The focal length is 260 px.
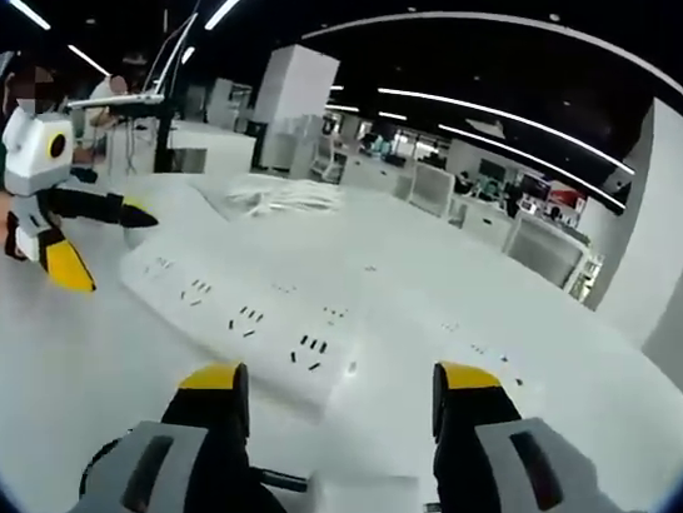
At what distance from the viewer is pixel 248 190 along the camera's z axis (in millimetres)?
427

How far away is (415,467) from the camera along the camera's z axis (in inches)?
4.89

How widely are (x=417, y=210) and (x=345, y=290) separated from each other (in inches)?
25.52

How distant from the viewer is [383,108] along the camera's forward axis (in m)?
4.593

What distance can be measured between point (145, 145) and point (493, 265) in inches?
79.44

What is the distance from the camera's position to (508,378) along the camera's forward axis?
209 millimetres

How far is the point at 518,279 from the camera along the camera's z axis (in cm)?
51.7

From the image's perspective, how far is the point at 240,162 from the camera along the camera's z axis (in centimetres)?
194.0

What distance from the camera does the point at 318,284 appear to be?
27.7cm

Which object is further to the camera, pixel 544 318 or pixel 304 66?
pixel 304 66

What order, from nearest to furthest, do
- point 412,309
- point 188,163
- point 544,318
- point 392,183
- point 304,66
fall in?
point 412,309
point 544,318
point 188,163
point 392,183
point 304,66

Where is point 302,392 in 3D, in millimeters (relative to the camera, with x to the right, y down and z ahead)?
(-24, 84, 148)

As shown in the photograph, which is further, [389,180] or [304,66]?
[304,66]

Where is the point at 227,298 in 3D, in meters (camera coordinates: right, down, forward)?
(-0.085, 0.031, 0.182)

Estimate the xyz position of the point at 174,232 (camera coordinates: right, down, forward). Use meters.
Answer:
(-0.216, -0.031, 0.293)

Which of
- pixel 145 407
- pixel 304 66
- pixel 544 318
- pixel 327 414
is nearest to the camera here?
pixel 145 407

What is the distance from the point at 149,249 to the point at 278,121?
14.833 ft

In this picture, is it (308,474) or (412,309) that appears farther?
(412,309)

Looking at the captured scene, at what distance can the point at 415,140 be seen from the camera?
461.2cm

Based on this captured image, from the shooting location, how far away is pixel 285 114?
13.109 ft

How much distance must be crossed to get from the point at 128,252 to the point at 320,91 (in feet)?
15.942

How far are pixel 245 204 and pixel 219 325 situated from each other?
0.990 feet

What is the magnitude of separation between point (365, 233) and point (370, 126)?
4.802 metres
